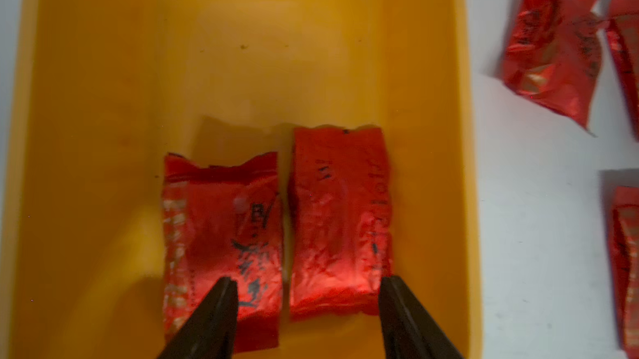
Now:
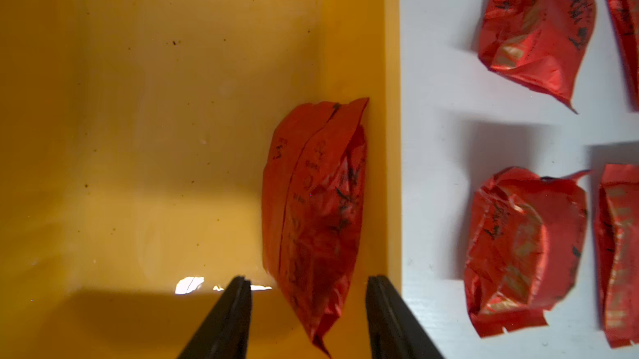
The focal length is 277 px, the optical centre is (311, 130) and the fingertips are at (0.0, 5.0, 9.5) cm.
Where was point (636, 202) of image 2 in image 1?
out of view
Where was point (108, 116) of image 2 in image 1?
[180, 112]
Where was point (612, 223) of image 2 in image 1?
[625, 243]
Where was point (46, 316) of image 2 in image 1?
[118, 298]
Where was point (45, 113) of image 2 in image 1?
[127, 104]
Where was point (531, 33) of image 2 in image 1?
[552, 64]
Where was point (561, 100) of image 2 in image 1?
[579, 123]
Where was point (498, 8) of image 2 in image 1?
[519, 44]
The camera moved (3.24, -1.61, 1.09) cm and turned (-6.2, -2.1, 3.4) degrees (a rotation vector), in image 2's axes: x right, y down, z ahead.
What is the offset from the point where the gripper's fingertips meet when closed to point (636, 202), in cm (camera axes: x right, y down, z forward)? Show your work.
Same point in image 1: out of view, so can't triangulate
Depth by eye: about 16.2 cm
Right of the camera: about 19.1 cm
Down from the camera: about 4.0 cm
From the fingertips = (right, down, depth) - fingertips = (19.1, 4.0, 16.2) - (0.0, 5.0, 9.5) = (19.1, -1.0, 6.7) cm
Between the fingers? no
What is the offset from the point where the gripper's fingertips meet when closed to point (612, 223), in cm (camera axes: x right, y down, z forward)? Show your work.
Same point in image 1: (625, 243)
Lens distortion: small
Without the rotation = (625, 243) rotated by (6.2, 2.1, -3.4) degrees = (643, 195)
Disparity in x = 643 - 612 = 31 px
Pixels from centre = 643 - 311 = 332 px
Depth = (focal length * move right - pixels from centre * move ahead) / disparity = (277 * 3.24 - 332 * 1.09) / 31 = (897.48 - 361.88) / 31 = 535.6 / 31 = 17.3 cm
Right of the camera: about 18.9 cm
Down from the camera: about 5.5 cm
From the fingertips = (right, down, depth) - fingertips = (18.9, 5.5, 17.3) - (0.0, 5.0, 9.5) = (18.9, 0.5, 7.8) cm
Between the fingers? no
